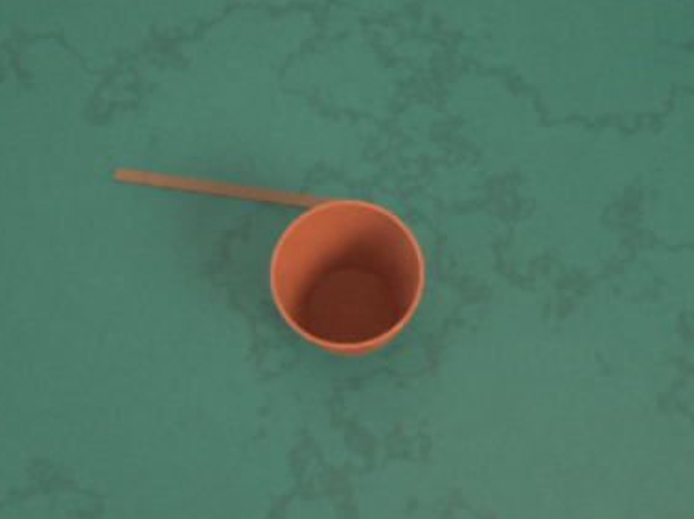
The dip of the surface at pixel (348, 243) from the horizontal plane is 81 deg.
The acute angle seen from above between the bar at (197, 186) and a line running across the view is 9 deg.
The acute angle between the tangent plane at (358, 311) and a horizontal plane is 0 deg.
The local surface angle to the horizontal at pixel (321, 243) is 82 deg.
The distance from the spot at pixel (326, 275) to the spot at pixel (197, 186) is 0.11 metres.
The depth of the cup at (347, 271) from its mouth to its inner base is 0.09 metres.
